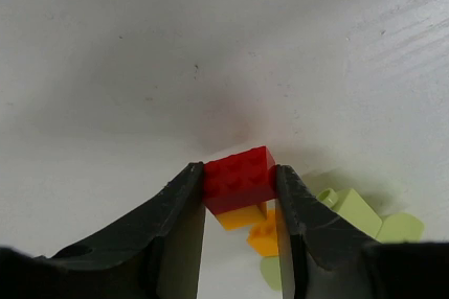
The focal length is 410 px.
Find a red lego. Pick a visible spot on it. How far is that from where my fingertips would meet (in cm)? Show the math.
Where the fingertips would meet: pixel (239, 172), depth: about 14.9 cm
Red lego: pixel (239, 180), depth: about 13.8 cm
Ahead = object depth - fingertip depth = 13.8 - 14.9 = -1.1 cm
Right of the fingertips: about 0.0 cm
Down from the fingertips: about 0.1 cm
Straight-line distance = sqrt(ahead^2 + right^2 + down^2) = sqrt((-1.1)^2 + 0.0^2 + 0.1^2) = 1.1 cm
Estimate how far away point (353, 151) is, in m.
0.17
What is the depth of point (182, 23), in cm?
13.9
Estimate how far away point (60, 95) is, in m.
0.16
